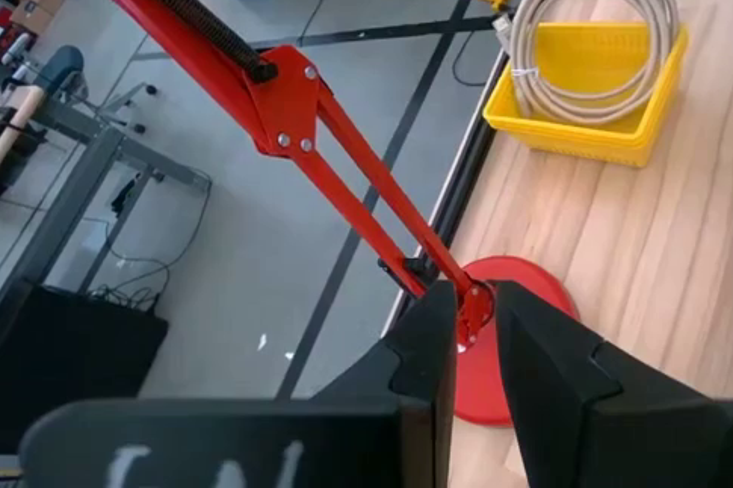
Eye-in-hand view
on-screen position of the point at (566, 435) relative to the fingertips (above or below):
below
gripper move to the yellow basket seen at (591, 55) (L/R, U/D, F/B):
0.138 metres right, then 0.045 metres up, then 0.391 metres forward
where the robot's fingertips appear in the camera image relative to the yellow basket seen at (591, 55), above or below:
below
